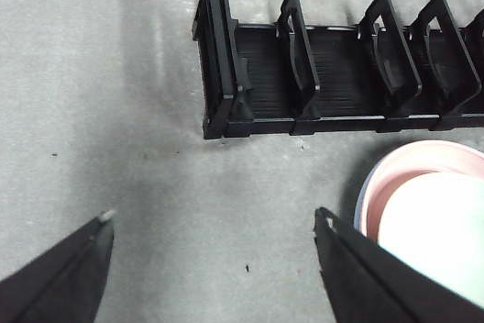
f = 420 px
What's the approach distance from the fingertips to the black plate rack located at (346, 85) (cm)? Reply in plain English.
The remaining forward travel before the fingers are even with the black plate rack located at (346, 85) is 30.9 cm.

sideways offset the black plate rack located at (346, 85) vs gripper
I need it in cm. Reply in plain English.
The lateral shift required before the jaws line up with the black plate rack located at (346, 85) is 13.3 cm right.

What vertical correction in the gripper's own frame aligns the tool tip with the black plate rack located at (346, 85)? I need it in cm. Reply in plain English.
The gripper's vertical error to the black plate rack located at (346, 85), expressed in its own frame, is 4.3 cm down.

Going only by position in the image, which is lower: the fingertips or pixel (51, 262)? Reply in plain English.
In the image, pixel (51, 262) appears lower than the fingertips.

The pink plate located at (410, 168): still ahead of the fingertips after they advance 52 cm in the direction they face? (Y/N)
N.

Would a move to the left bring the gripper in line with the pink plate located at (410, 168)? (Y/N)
N.

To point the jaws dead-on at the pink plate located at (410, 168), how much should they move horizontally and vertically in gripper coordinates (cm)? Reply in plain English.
The alignment correction needed for the pink plate located at (410, 168) in the gripper's own frame is 18.2 cm right and 10.7 cm down.

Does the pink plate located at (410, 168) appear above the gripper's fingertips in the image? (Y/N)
Y.

